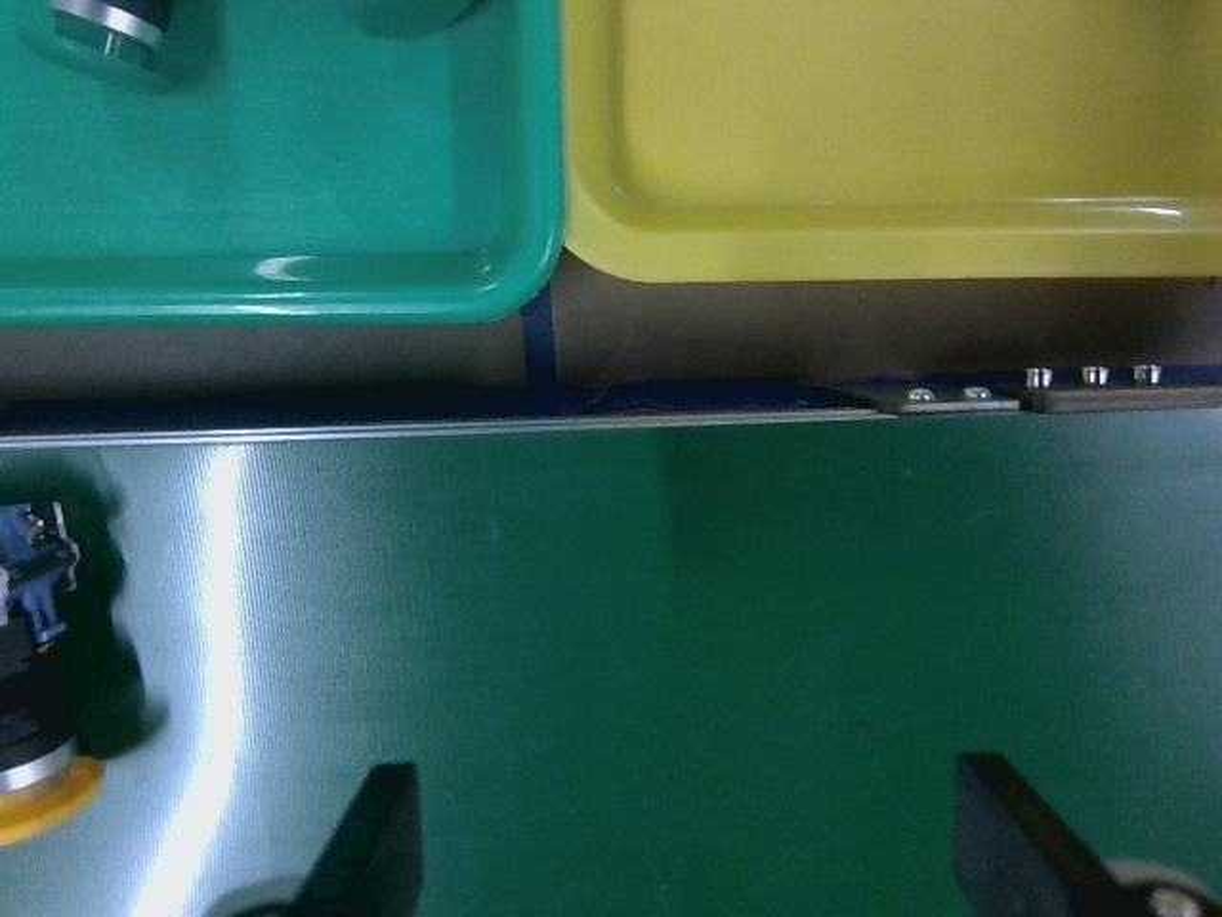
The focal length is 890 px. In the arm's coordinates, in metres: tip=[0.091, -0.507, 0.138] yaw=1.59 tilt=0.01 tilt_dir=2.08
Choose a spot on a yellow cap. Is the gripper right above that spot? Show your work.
Yellow cap: at (41, 807)
Spot straight below the gripper: (658, 649)
Offset right in the image ≈ -0.149 m
Offset up in the image ≈ -0.027 m
Image right, in the arm's axes = (cos(yaw), sin(yaw)) = (cos(1.59), sin(1.59)) = (-0.019, 1.000)
Image up, in the arm's axes = (-sin(yaw), cos(yaw)) = (-1.000, -0.019)
Move = offset right × image right + offset up × image up = -0.149 × (-0.019, 1.000) + (-0.027) × (-1.000, -0.019) = (0.030, -0.148) m
Goal = tip + move = (0.091, -0.507) + (0.030, -0.148) = (0.121, -0.655) m
Length of the move = √(0.030² + (-0.148)²) = 0.151 m
Lined up (within 0.02 m)? 0.151 ≥ 0.02, so no
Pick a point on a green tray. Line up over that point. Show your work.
Green tray: at (308, 167)
Spot straight below the gripper: (658, 649)
Offset right in the image ≈ -0.101 m
Offset up in the image ≈ 0.136 m
Image right, in the arm's axes = (cos(yaw), sin(yaw)) = (cos(1.59), sin(1.59)) = (-0.019, 1.000)
Image up, in the arm's axes = (-sin(yaw), cos(yaw)) = (-1.000, -0.019)
Move = offset right × image right + offset up × image up = -0.101 × (-0.019, 1.000) + 0.136 × (-1.000, -0.019) = (-0.134, -0.104) m
Goal = tip + move = (0.091, -0.507) + (-0.134, -0.104) = (-0.043, -0.611) m
Length of the move = √((-0.134)² + (-0.104)²) = 0.170 m
Already lined up (within 0.02 m)? 0.170 ≥ 0.02, so no
